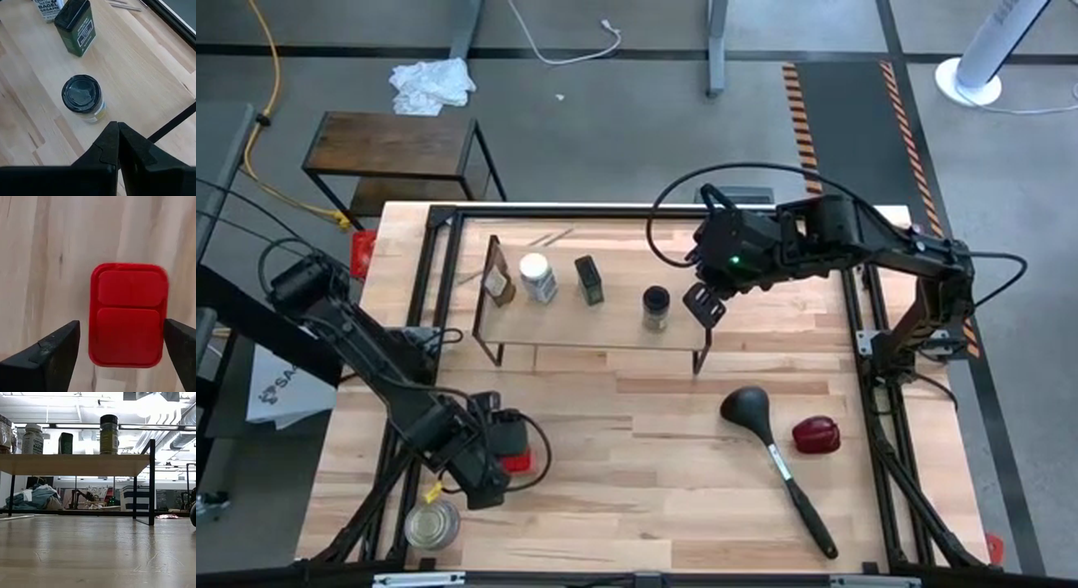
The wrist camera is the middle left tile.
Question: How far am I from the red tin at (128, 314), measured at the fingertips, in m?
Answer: The red tin at (128, 314) sits 0.010m from the gripper's fingertips.

